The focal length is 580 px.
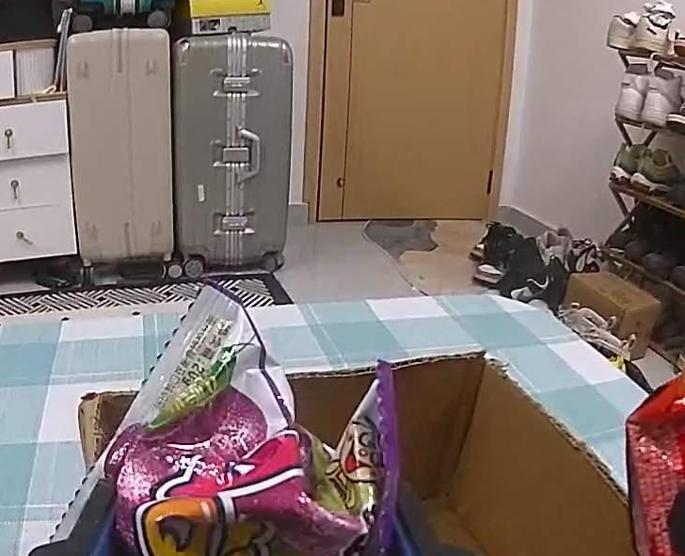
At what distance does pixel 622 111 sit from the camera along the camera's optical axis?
159.5cm

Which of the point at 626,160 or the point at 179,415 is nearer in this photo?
the point at 179,415

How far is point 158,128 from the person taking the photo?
5.230ft

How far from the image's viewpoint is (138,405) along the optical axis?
11.5 cm

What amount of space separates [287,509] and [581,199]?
238.7cm

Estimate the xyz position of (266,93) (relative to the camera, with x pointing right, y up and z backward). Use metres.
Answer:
(-0.210, 0.548, -1.644)

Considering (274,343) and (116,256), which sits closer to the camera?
(274,343)

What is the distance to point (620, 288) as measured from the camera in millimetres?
1567

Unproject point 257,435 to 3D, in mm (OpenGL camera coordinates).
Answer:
(-16, -30, -106)

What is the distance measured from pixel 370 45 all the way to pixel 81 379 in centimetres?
210.5

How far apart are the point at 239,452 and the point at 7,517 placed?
0.267 metres

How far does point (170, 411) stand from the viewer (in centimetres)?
11.2

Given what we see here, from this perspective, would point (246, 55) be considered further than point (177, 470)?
Yes

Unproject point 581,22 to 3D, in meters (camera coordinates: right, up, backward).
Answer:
(1.011, 1.061, -2.081)

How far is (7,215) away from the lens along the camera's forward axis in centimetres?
152.0

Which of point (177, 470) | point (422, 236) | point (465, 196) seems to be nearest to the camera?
point (177, 470)

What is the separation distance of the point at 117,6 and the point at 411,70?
1274 millimetres

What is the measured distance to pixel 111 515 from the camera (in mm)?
92

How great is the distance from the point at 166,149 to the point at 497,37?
63.55 inches

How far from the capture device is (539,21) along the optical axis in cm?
233.3

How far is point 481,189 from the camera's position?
266.8cm

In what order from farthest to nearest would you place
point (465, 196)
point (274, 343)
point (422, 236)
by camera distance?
point (465, 196), point (422, 236), point (274, 343)

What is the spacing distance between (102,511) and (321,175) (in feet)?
7.639
